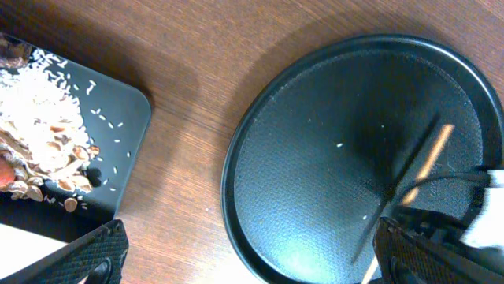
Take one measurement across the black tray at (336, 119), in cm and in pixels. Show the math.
Real span ≈ 35.5 cm
Opposite edges: (234, 249), (463, 58)
Span in the image = √((463 - 234)² + (249 - 58)²) = 298 px
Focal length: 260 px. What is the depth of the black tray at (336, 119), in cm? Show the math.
Distance = focal length · real span / span in the image = 260 · 35.5 / 298 = 31.0 cm
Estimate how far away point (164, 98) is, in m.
0.29
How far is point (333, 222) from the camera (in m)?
0.35
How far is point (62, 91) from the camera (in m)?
0.27
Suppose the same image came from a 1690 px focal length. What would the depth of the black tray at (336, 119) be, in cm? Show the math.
Distance = focal length · real span / span in the image = 1690 · 35.5 / 298 = 201.3 cm
